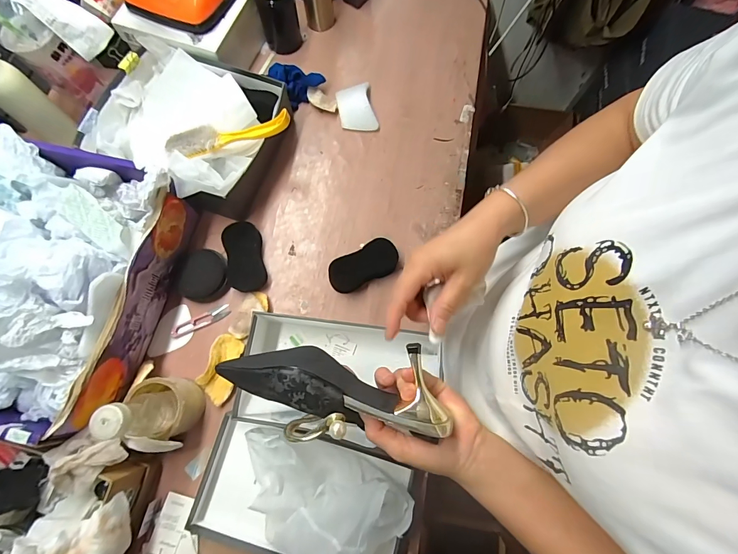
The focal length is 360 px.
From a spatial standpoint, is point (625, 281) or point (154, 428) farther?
point (154, 428)

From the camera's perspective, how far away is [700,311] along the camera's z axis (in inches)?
7.62

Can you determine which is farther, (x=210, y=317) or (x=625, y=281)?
(x=210, y=317)

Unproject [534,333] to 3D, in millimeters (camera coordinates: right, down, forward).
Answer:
(135, 45, 298)

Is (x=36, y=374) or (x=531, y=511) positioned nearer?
(x=531, y=511)

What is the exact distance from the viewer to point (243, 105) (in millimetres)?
669

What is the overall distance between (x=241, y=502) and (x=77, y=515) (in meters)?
0.213

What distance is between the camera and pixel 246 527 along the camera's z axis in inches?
21.94

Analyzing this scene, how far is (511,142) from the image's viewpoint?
49.99 inches

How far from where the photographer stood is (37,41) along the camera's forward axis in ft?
1.846

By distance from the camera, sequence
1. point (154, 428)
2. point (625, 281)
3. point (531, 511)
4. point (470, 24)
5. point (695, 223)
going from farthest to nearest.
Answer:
point (470, 24) → point (154, 428) → point (531, 511) → point (625, 281) → point (695, 223)

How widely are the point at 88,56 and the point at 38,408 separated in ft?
1.914

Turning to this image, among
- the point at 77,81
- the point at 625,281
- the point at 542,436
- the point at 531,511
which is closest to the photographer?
the point at 625,281

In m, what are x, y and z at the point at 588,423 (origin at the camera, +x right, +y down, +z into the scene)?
(0.137, 0.091, 0.232)

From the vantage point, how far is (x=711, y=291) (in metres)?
0.189

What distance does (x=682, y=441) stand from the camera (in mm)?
190

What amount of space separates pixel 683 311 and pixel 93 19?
88.9cm

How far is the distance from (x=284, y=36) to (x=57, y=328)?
0.686m

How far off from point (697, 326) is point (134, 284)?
625mm

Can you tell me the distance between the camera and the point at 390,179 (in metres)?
0.727

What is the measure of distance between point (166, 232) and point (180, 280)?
4.04 inches

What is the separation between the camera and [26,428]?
1.509 ft

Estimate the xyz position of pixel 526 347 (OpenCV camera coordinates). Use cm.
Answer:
(13.3, 5.8, 31.0)
